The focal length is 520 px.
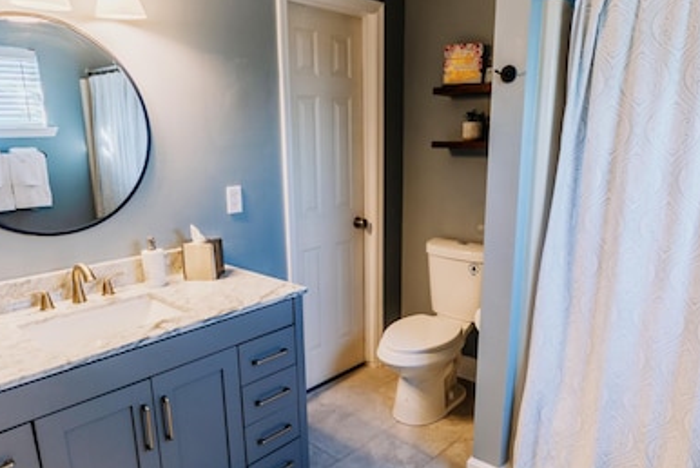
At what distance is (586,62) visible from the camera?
1.65 metres

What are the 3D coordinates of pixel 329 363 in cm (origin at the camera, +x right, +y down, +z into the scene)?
(-12, 75, 295)

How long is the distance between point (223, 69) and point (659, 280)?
5.75 ft

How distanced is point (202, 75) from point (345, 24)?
3.17 feet

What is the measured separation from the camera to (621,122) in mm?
1602

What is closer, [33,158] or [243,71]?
[33,158]

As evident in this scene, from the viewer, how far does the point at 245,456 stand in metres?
1.76

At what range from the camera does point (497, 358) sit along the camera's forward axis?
6.23 ft

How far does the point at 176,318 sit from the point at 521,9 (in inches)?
56.0

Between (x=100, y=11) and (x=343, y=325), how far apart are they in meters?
1.94

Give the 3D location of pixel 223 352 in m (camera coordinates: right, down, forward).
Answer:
(-0.40, 0.38, 1.64)

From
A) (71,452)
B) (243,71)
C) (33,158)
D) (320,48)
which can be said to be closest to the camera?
(71,452)

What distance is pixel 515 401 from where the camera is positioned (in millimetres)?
1938

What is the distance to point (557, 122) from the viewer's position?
1784 mm

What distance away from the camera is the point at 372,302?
3.07m

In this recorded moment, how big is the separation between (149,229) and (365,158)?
51.9 inches

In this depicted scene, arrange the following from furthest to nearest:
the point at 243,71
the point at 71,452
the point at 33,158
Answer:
the point at 243,71 > the point at 33,158 > the point at 71,452

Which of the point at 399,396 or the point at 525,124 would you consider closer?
the point at 525,124

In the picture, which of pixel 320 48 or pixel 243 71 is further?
pixel 320 48

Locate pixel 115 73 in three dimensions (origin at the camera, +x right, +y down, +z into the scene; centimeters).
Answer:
(-81, -55, 184)

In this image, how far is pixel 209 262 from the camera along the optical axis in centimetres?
201

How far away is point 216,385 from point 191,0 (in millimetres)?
1420

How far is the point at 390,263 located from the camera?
123 inches
